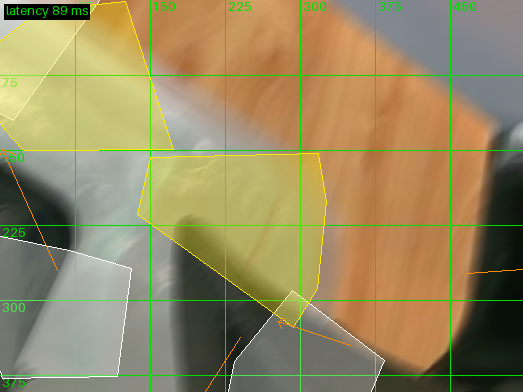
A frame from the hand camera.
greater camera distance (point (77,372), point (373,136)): point (373,136)
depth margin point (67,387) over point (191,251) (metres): 0.153
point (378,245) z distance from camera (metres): 0.401
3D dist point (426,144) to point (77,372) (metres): 0.255
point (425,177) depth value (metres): 0.438
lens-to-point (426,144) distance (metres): 0.448
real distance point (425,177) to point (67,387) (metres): 0.246
